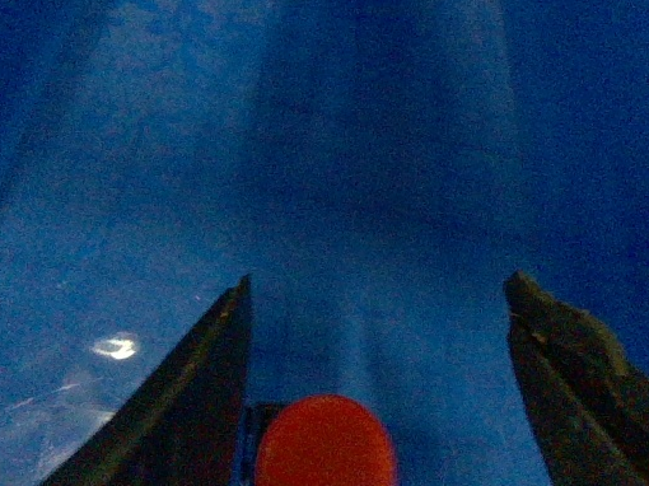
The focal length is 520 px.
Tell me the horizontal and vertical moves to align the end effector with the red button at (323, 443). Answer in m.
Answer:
left: 0.010, then down: 0.029
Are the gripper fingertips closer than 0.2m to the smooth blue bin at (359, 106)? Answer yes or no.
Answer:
No
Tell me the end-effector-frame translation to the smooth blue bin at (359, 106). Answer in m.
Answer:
right: 0.014, then down: 0.056, then forward: 0.251
